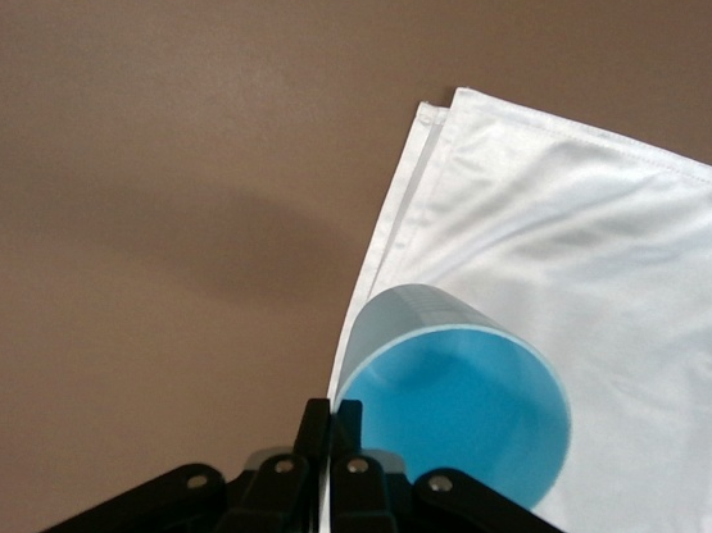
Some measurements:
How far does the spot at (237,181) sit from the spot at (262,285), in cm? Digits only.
7.1
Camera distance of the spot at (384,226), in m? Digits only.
0.323
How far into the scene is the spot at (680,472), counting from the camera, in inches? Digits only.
13.9
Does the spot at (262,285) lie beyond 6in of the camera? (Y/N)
Y
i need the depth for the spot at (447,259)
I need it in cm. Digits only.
32.4
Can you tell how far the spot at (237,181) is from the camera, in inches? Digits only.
12.7
